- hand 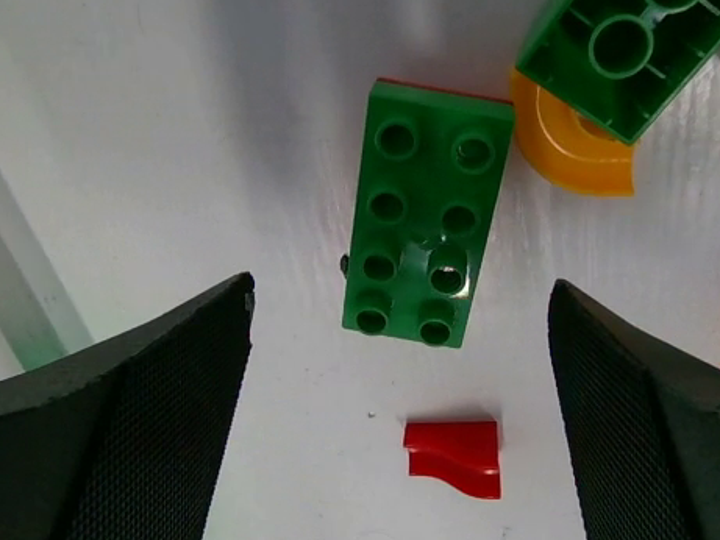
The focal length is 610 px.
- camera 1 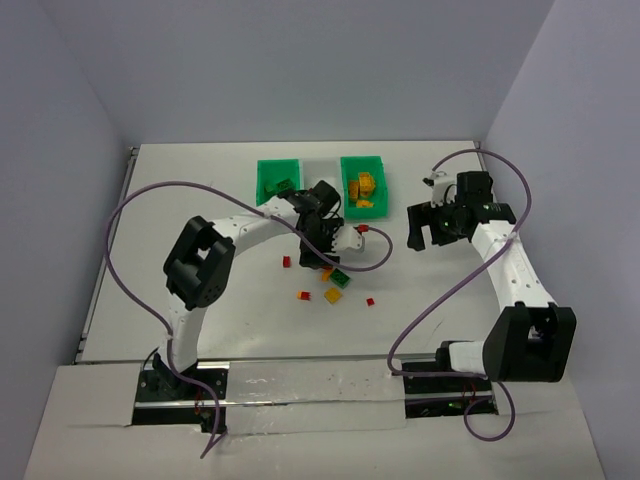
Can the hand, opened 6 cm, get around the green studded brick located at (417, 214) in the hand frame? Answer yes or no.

yes

